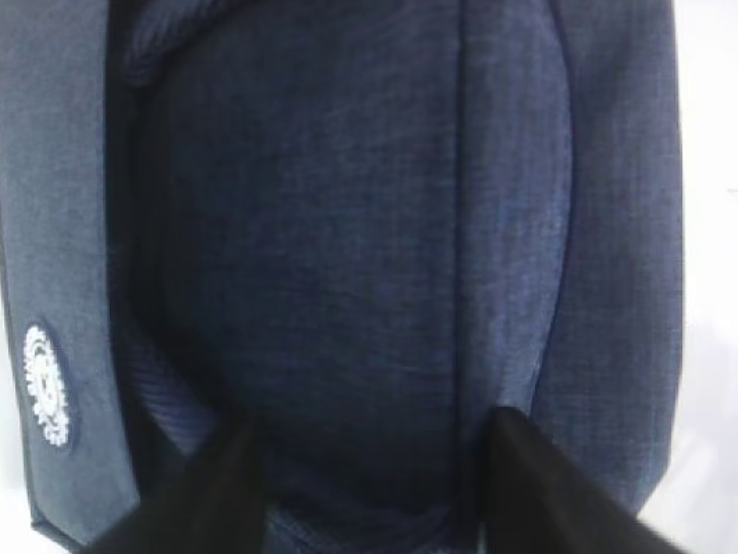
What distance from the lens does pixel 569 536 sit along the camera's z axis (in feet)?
0.258

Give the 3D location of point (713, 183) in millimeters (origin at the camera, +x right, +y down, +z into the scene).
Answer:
(295, -80, 593)

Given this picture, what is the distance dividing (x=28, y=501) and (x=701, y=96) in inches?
19.30

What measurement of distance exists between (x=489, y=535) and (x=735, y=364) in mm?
696

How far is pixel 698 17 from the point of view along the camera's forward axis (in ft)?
1.426

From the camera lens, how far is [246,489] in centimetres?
8.9

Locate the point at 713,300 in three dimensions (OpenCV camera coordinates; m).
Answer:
(0.324, 0.022, 0.650)

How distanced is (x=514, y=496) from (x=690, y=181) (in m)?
0.579

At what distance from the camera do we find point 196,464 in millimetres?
97

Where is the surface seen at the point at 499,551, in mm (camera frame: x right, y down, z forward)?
(18, 39, 96)

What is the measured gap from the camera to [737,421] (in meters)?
0.713

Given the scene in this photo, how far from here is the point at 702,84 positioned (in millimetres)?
489

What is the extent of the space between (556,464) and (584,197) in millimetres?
65

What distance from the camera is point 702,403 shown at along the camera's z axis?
2.141ft

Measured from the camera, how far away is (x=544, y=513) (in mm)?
85

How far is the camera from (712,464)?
678 mm
